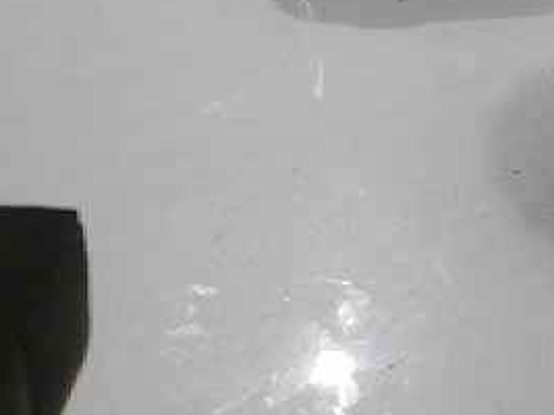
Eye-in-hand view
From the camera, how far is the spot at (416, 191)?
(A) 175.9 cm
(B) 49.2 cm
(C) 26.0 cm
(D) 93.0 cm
B

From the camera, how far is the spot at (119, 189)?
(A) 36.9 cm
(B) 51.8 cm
B

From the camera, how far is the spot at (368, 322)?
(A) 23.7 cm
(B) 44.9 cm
B

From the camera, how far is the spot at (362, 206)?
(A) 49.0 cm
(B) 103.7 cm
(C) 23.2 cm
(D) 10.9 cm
A

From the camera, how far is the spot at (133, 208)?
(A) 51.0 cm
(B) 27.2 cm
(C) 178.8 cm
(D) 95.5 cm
A

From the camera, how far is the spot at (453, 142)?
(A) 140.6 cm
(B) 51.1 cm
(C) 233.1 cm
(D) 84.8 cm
B

